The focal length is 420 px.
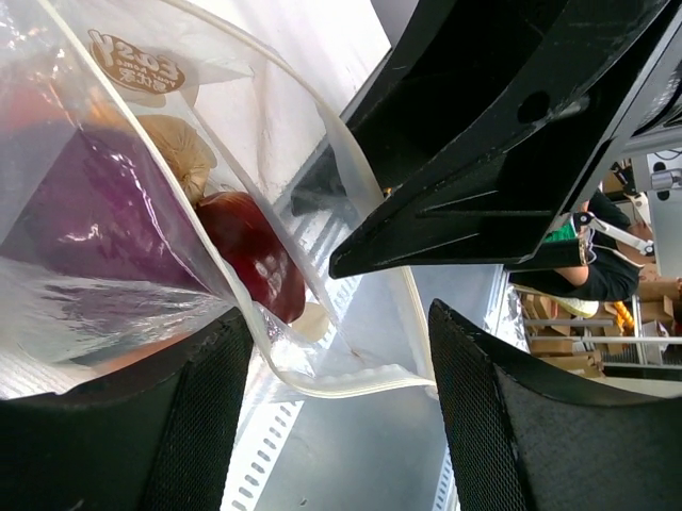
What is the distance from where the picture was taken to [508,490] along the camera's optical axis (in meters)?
0.080

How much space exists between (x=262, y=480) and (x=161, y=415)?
0.342m

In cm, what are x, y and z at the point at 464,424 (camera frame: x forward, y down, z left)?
(10.9, 4.3, -3.1)

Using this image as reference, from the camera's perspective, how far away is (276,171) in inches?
16.87

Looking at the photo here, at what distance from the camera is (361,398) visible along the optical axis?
1.625 feet

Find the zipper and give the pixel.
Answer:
(320,385)

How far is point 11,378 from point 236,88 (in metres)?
0.292

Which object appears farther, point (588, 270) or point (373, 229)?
point (588, 270)

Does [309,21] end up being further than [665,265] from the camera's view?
No

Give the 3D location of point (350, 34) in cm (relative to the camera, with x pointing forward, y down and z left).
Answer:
(56.5, -30.7, -0.7)

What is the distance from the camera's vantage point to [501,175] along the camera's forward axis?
0.131 m

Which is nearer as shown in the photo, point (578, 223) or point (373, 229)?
point (373, 229)

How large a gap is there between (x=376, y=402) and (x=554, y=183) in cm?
44.1

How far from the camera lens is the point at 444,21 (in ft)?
0.443

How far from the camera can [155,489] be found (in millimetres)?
74

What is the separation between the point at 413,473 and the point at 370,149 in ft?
1.775

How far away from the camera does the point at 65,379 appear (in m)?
0.253

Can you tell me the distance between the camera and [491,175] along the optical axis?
5.03 inches
